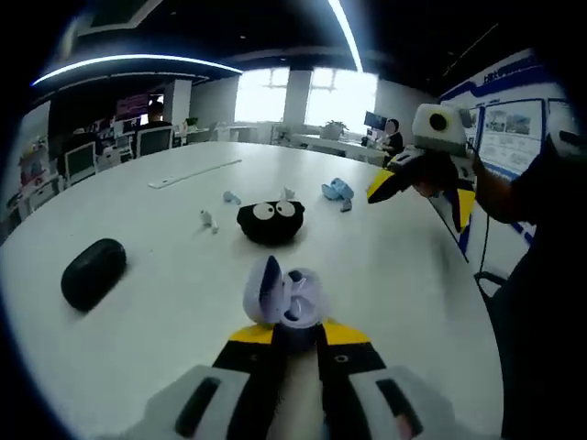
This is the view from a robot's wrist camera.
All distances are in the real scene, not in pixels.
**Question:** How distant is pixel [193, 213] from pixel [186, 366]?
**Answer:** 20.7 cm

**Question:** pixel [193, 213] vs pixel [186, 366], which is further away
**Answer:** pixel [193, 213]

**Question:** Would you say pixel [160, 336] or pixel [370, 107] is farther from the camera?
**Answer:** pixel [370, 107]

**Question:** How much distance separates the camera from pixel [227, 122]?
**Answer:** 479.6 cm

